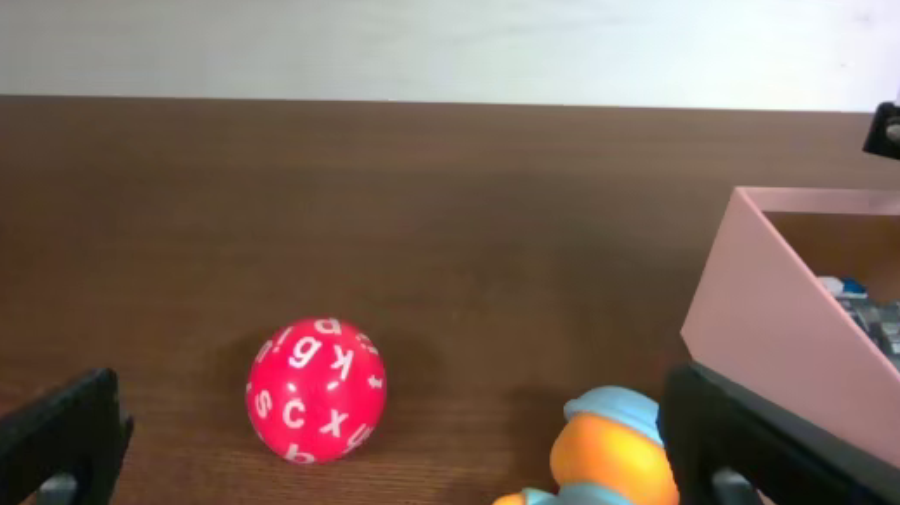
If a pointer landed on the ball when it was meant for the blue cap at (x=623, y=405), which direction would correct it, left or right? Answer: right
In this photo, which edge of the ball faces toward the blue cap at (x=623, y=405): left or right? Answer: right
